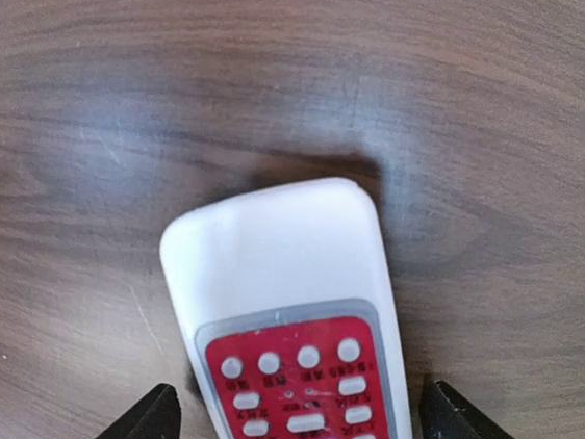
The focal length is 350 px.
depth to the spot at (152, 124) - 10 cm
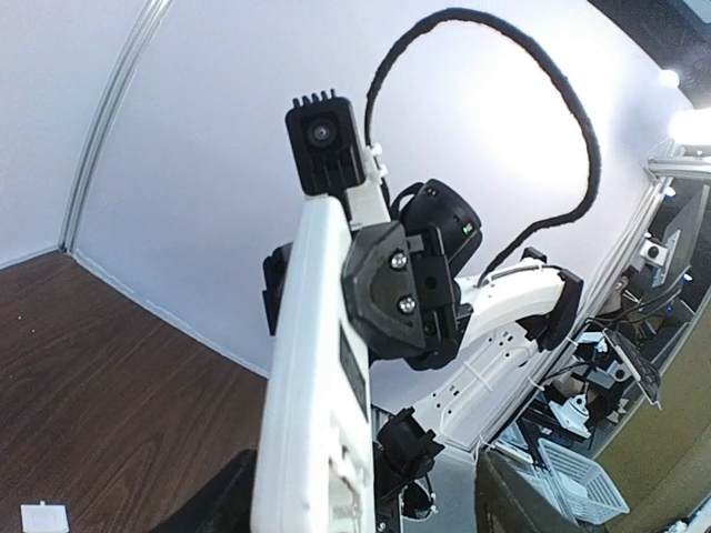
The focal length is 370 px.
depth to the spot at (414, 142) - 59 cm
